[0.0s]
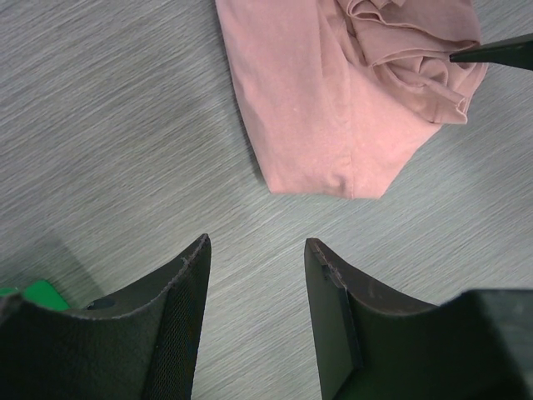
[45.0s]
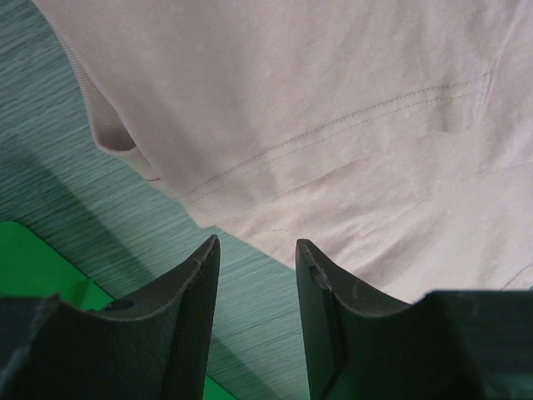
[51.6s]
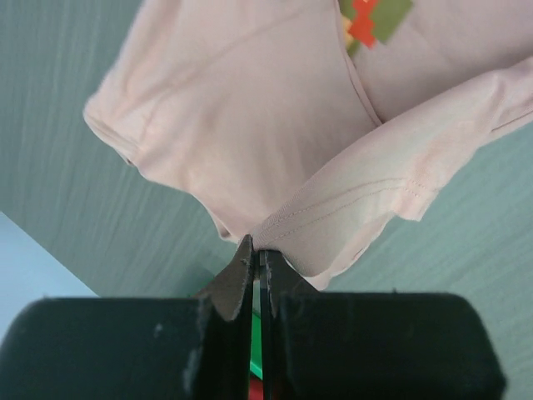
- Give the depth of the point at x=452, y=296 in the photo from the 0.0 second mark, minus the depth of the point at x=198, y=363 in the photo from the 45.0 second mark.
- 26.3 cm.
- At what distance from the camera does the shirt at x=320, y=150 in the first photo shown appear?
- About 25.5 cm.
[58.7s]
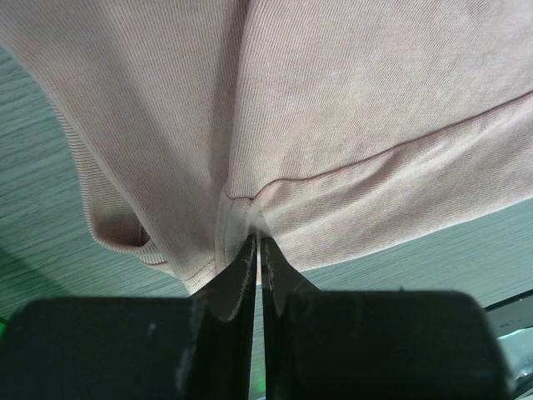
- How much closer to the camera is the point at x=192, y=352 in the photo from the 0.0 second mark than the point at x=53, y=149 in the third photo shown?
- 28.7 cm.
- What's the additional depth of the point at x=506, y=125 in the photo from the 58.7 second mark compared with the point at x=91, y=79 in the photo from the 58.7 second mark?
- About 4.3 cm.
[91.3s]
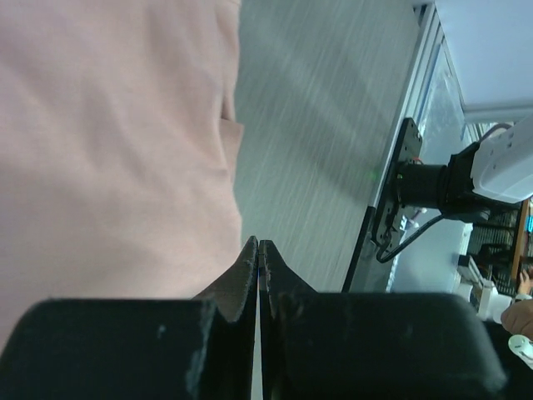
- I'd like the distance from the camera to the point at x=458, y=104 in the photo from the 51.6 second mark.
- About 18.7 cm.
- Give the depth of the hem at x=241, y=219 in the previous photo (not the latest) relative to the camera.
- About 12.4 cm.
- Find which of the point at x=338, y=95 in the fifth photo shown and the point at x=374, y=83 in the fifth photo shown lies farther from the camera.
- The point at x=374, y=83 in the fifth photo shown.
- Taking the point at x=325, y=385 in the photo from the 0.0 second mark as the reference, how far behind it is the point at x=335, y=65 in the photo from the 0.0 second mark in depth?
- About 13.2 cm.
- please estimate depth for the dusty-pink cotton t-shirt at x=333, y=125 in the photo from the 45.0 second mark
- About 16.4 cm.
